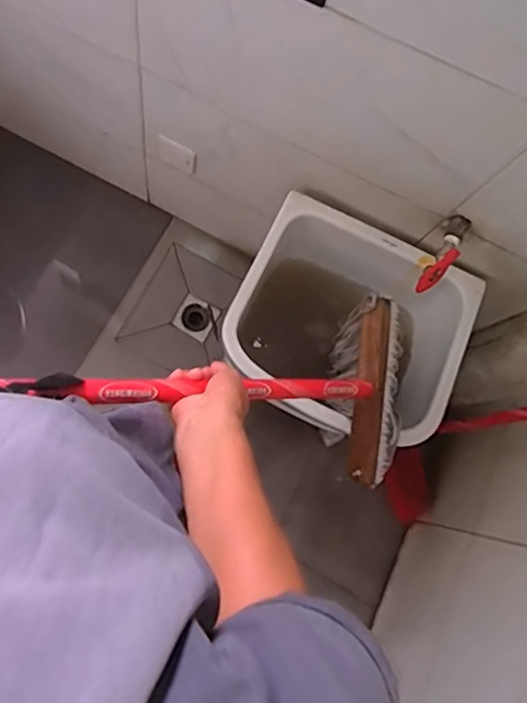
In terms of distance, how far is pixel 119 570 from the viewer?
0.263 meters

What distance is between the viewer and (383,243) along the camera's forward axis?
3.341ft

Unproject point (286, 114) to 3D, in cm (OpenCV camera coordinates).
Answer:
(3.6, -37.7, 84.5)

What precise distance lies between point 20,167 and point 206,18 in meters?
0.903

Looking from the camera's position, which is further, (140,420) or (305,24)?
(305,24)

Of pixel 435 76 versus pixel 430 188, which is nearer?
pixel 435 76

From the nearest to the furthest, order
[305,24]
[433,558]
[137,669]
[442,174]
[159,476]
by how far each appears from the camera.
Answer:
1. [137,669]
2. [159,476]
3. [305,24]
4. [442,174]
5. [433,558]

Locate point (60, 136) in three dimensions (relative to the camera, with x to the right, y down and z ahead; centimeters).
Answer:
(-47.6, -50.6, 121.3)

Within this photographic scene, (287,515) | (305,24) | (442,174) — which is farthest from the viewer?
(287,515)

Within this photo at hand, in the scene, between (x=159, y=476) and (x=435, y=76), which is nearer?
(x=159, y=476)

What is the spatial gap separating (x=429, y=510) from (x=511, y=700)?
0.430m

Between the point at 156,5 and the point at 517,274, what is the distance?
76.0cm

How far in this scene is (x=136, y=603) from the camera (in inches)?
9.41

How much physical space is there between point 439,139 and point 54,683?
77.1 centimetres

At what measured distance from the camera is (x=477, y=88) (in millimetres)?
679

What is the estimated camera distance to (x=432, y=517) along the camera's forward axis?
4.165 feet

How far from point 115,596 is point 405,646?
106.5 centimetres

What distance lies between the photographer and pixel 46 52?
100.8cm

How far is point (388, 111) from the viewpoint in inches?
30.12

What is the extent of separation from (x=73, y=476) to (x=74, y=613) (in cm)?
7.8

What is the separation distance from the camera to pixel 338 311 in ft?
3.599

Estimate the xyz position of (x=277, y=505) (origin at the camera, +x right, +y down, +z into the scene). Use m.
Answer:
(0.023, 0.341, 1.391)

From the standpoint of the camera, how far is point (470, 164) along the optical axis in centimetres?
79.2
